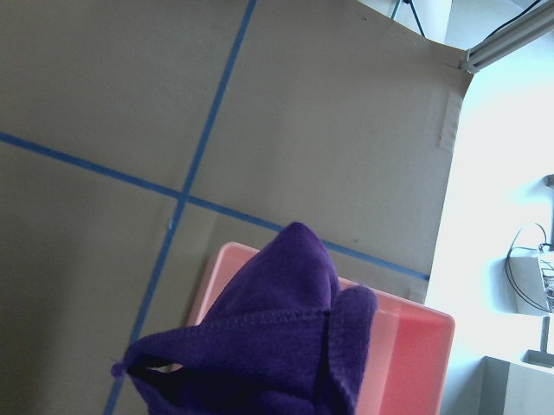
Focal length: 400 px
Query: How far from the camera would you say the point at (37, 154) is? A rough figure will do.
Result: It's 47 cm away.
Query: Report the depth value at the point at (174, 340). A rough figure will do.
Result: Depth: 16 cm.
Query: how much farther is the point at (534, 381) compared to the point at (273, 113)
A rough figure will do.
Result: Around 93 cm, I think.
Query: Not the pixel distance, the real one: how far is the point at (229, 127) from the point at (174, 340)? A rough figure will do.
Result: That's roughly 43 cm.
